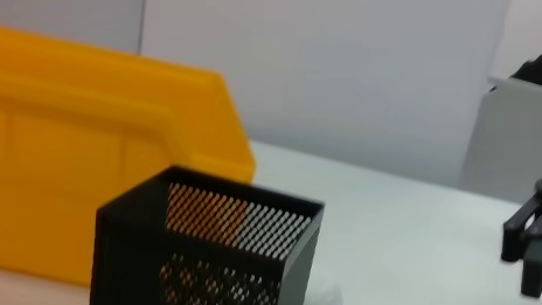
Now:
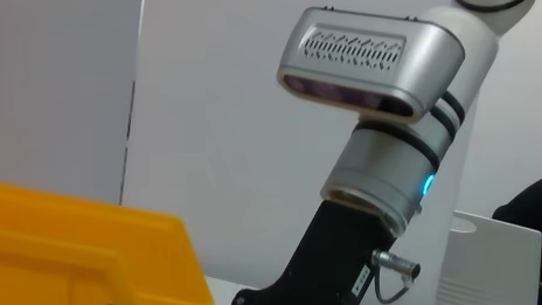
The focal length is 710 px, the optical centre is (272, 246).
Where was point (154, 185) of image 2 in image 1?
[174, 37]
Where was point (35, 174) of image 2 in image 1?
[55, 24]
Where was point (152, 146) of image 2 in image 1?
out of view
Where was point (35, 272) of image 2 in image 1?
[86, 129]
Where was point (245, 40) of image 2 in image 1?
out of view
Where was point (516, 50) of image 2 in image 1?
out of view
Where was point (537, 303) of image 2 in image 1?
out of view
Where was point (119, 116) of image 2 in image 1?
out of view
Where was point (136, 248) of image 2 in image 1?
[175, 105]
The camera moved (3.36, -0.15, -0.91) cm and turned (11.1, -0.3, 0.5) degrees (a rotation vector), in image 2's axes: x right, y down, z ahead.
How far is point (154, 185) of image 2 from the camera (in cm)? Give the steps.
Same point in image 1: (174, 37)
Lens distortion: small
Without the rotation = (174, 37) rotated by (-11.1, 0.3, -0.5) degrees = (180, 181)
Parallax in x = 180 − 154 = 26 px
Pixels from centre = 180 − 272 = -92 px
Depth = (focal length × move right − pixels from centre × move ahead) / parallax = (710 × 3.36 − (-92) × (-0.91)) / 26 = (2385.6 − 83.72) / 26 = 2301.88 / 26 = 88.5 cm
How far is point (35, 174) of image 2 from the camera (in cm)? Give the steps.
Same point in image 1: (55, 24)
Lens distortion: small
Without the rotation = (55, 24) rotated by (-11.1, 0.3, -0.5) degrees = (66, 170)
Parallax in x = 66 − 35 = 31 px
Pixels from centre = 66 − 272 = -206 px
Depth = (focal length × move right − pixels from centre × move ahead) / parallax = (710 × 3.36 − (-206) × (-0.91)) / 31 = (2385.6 − 187.46) / 31 = 2198.14 / 31 = 70.9 cm
